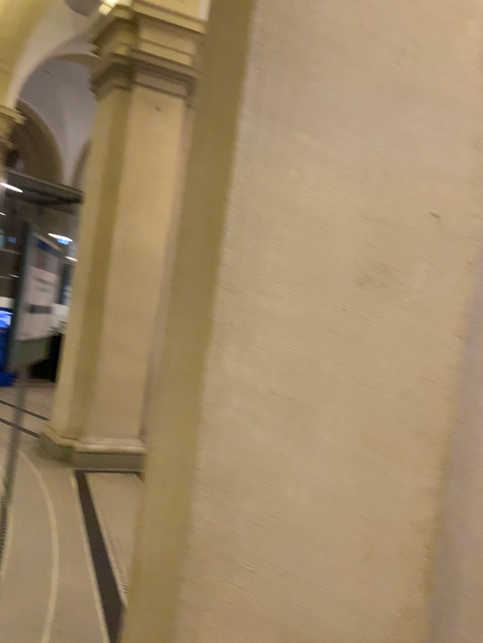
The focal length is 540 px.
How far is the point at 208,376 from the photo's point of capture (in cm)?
120

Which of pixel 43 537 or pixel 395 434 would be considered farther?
pixel 43 537

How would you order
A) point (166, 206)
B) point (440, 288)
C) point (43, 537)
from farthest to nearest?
point (43, 537) → point (166, 206) → point (440, 288)

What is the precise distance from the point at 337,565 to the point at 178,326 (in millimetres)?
690

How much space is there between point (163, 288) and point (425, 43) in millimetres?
852

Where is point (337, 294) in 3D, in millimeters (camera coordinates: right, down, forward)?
(205, -56, 1166)

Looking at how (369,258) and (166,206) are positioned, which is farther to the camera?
(166,206)

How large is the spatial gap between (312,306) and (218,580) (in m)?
0.64

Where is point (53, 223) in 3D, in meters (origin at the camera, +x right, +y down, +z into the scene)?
(-0.54, -0.27, 1.51)

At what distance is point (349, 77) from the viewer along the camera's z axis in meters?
1.18

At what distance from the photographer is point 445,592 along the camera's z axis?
128 centimetres

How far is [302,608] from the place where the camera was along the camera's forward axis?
1.15m

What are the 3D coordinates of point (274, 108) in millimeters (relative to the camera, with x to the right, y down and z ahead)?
(70, -472, 1196)

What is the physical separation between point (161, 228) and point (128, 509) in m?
3.06

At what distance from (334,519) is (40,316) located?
3.38 feet

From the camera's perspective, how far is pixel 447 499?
1.30m

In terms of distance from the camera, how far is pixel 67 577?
10.3 ft

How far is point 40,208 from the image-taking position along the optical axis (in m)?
1.44

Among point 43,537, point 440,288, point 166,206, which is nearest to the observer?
point 440,288

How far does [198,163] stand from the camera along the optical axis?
4.69 ft

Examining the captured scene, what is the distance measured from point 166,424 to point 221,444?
275 mm

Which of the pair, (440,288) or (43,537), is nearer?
(440,288)

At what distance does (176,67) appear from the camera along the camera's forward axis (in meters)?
1.46
